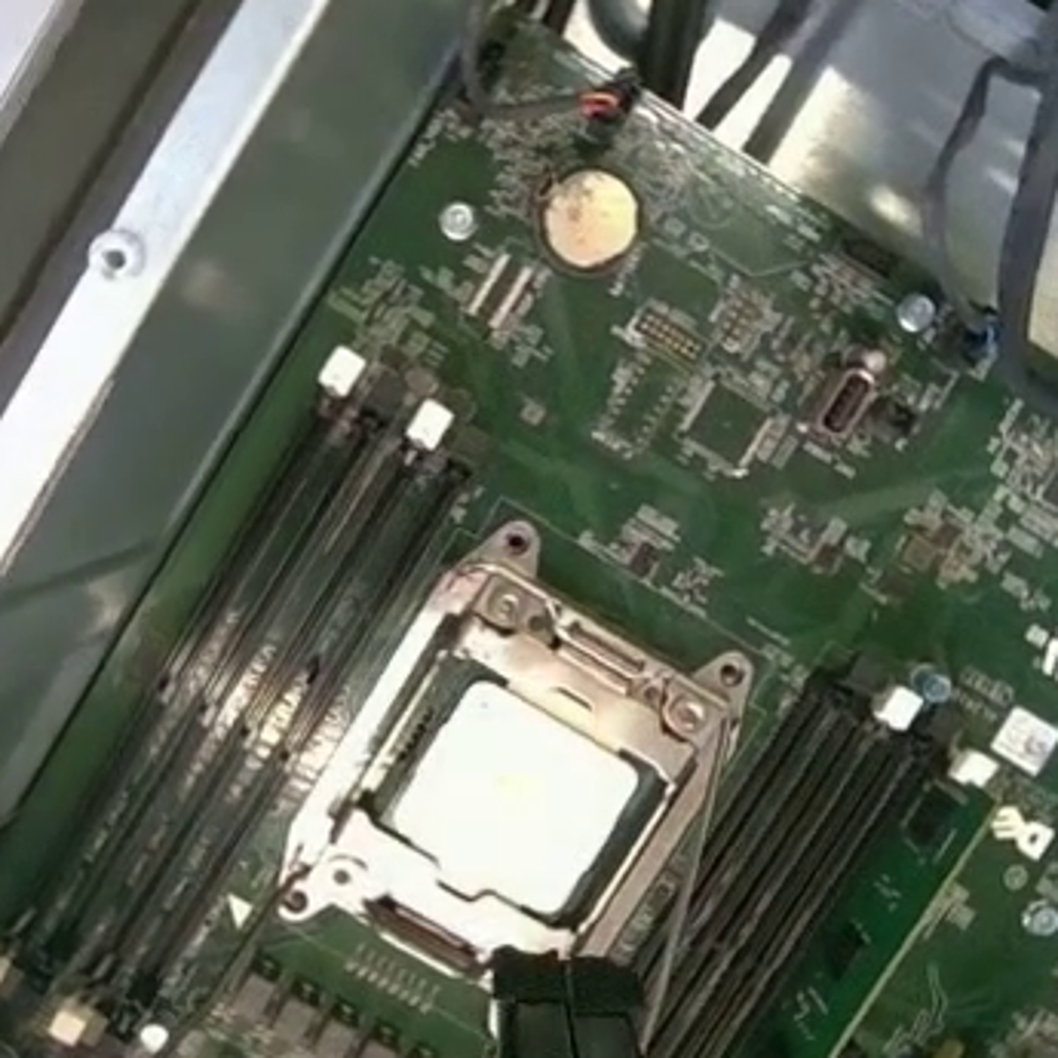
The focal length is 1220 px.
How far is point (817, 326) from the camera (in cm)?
26.8
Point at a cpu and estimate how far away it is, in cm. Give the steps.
Location: (504, 792)
Edges: (428, 749), (594, 860)
Size in pixels = sqrt((594 - 428)^2 + (860 - 749)^2) = 200 px
Real size: about 4.5 cm
Depth = focal length * real size / size in pixels = 1220 * 4.5 / 200 = 27.4 cm
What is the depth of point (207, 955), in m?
0.28
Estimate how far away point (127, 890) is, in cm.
27.2
